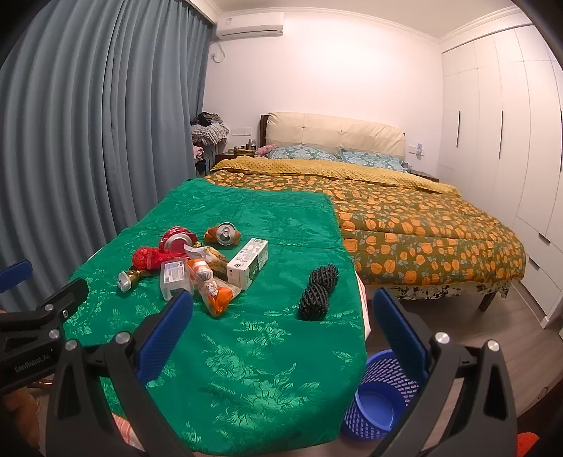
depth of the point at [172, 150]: 167.8 cm
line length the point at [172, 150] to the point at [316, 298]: 191.6 cm
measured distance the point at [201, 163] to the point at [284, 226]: 198.7 cm
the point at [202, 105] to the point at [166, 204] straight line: 231.0 cm
